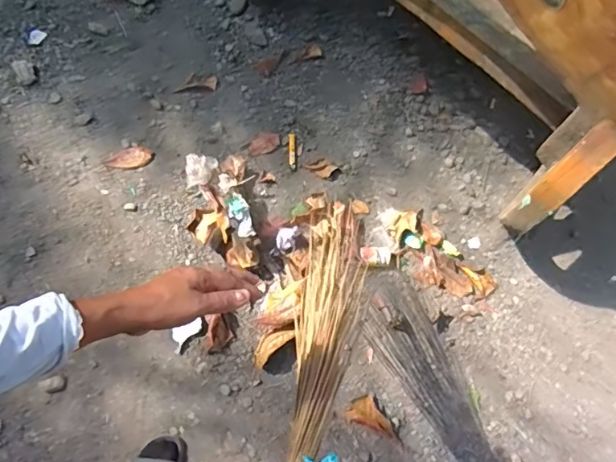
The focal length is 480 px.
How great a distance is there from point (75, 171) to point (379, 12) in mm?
1112

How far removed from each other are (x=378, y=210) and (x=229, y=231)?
43.9cm

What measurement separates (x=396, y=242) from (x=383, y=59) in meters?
0.624

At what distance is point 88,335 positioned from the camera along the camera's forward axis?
0.436 meters

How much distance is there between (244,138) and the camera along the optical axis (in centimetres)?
149.9

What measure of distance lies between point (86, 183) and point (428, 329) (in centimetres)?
105.3

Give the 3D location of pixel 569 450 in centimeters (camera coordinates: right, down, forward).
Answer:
(65.4, 54.8, 120.7)

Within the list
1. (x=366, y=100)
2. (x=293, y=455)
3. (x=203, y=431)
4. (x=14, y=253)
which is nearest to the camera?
(x=293, y=455)

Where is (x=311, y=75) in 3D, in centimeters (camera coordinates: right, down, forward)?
(1.2, -49.8, 154.6)

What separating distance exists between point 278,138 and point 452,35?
577mm

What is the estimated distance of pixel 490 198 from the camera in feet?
4.662

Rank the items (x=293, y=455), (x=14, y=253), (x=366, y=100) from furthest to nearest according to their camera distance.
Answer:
(x=366, y=100) > (x=14, y=253) > (x=293, y=455)

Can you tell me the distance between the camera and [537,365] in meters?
1.278

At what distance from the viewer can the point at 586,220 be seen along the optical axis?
143.5cm

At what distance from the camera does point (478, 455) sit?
119.4 centimetres

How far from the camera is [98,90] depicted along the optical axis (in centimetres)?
152.6

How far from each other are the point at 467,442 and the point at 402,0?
44.79 inches

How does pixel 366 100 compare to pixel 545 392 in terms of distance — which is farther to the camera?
pixel 366 100

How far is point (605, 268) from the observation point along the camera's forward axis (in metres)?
1.387

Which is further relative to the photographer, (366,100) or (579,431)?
(366,100)

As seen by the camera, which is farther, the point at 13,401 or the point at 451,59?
the point at 451,59

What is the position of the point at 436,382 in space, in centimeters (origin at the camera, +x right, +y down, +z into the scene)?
(33.4, 39.5, 125.8)

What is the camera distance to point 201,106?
1532mm
